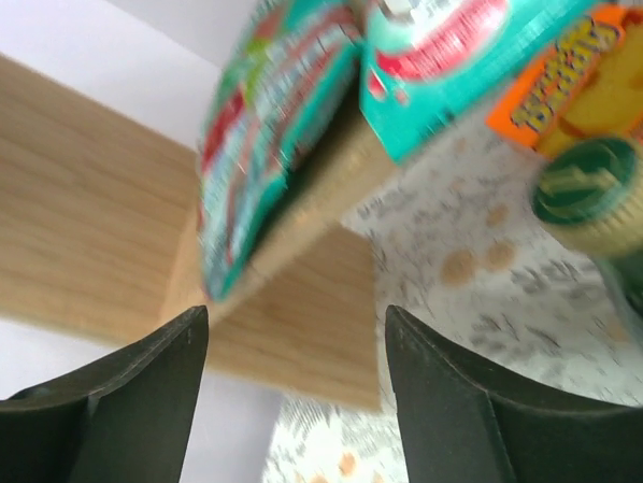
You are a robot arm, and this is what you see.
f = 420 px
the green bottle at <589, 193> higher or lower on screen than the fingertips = higher
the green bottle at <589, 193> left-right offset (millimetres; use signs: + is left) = -71
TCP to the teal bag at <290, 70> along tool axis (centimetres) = 6.9
